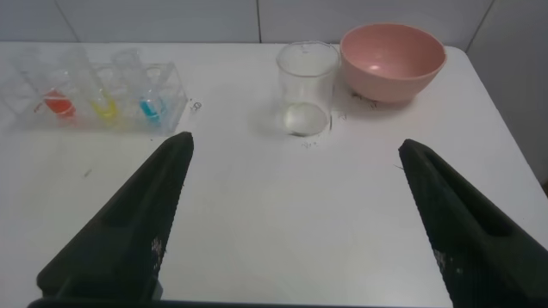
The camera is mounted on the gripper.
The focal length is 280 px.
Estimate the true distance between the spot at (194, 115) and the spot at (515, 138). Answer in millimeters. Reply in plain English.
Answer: The distance of the spot at (194, 115) from the spot at (515, 138) is about 780mm.
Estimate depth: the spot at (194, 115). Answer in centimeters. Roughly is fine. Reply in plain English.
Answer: The spot at (194, 115) sits 45cm from the camera.
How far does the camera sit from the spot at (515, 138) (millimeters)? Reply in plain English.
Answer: The estimated depth of the spot at (515, 138) from the camera is 702mm.
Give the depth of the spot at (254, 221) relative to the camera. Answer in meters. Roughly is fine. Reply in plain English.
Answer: The spot at (254, 221) has a depth from the camera of 0.33m.
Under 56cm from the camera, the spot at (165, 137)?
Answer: yes
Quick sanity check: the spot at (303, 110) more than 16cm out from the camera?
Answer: yes
